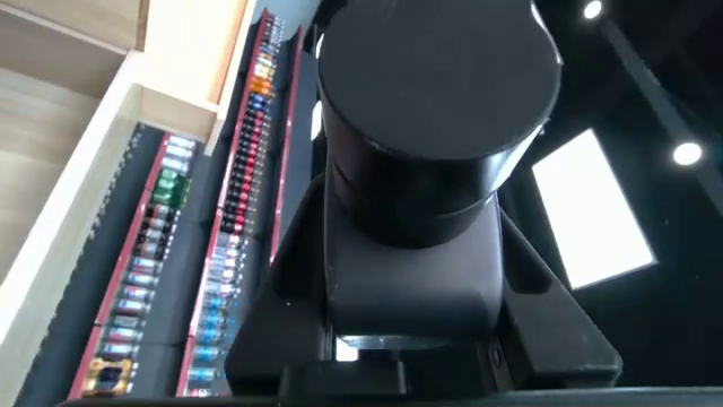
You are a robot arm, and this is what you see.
I want to know how far the spot at pixel <110, 33> is from the camera.
approximately 0.684 m

What's the difference between how far the spot at pixel <78, 103> is and how far the spot at pixel <119, 369> is from the camera?
approximately 0.173 m

Tell me the distance from the viewpoint to the spot at pixel <23, 63>.
approximately 0.710 m

Which of these two is further from the camera: the spot at pixel <144, 50>, the spot at pixel <25, 222>?
the spot at pixel <144, 50>

Give me the direct distance from the spot at pixel <119, 369> to the spot at pixel <23, 63>.
approximately 0.613 m

Depth of the spot at pixel <63, 50> from the viewer?
approximately 0.692 m

